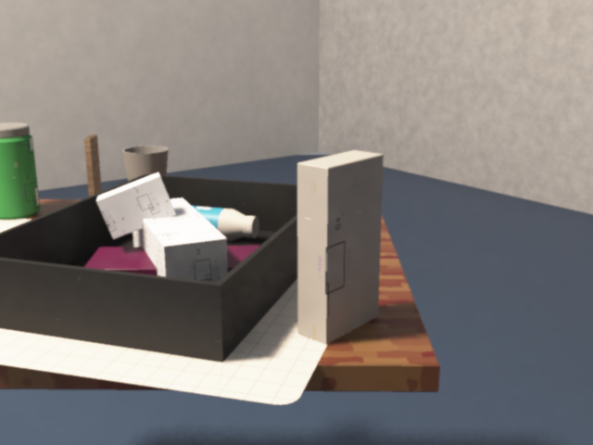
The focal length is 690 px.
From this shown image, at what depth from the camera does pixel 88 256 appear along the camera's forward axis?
912 millimetres

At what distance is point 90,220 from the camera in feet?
3.031

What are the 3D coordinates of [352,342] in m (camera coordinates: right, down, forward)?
(0.054, 0.116, 0.672)

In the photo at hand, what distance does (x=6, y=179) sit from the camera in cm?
106.9

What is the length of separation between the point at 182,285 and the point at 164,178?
1.491 ft

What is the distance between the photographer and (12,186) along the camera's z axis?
1.075m

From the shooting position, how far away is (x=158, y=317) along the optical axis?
64.0cm

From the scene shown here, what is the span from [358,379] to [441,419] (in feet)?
4.061

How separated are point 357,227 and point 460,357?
1554 millimetres

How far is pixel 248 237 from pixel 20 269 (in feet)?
1.226

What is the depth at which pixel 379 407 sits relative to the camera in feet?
6.011

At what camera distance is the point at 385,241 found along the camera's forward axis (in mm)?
982

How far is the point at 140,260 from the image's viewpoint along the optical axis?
0.814 metres

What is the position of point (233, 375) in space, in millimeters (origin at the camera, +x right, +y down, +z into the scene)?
(-55, 135, 608)

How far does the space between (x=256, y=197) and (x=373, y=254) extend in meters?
0.346

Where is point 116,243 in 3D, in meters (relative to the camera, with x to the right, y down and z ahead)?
(-0.251, 0.029, 0.966)

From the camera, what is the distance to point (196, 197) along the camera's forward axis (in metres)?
1.041
